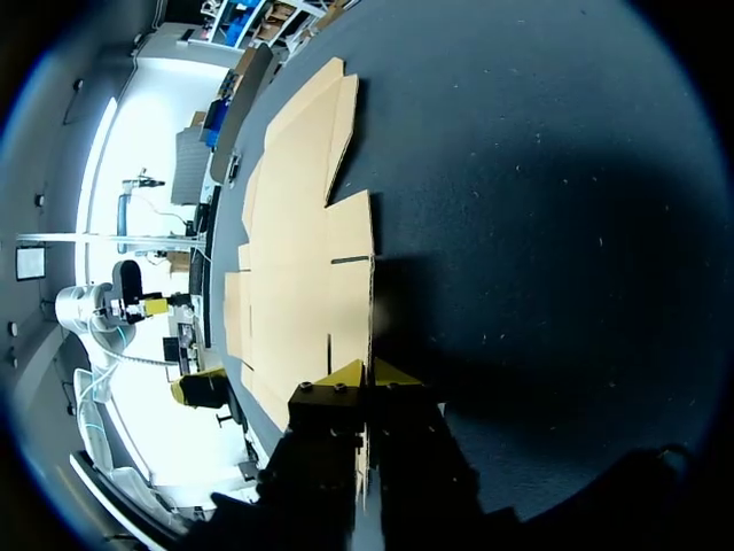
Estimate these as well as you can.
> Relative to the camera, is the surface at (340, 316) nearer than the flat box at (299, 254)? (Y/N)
Y
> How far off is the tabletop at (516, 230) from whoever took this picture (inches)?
Its depth is about 2.9 inches.
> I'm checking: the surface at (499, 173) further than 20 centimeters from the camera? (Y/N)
N
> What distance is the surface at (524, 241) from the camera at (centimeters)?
Estimated at 7.2 centimeters.
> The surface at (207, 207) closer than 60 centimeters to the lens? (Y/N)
N
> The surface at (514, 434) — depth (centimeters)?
It's about 6.7 centimeters away.
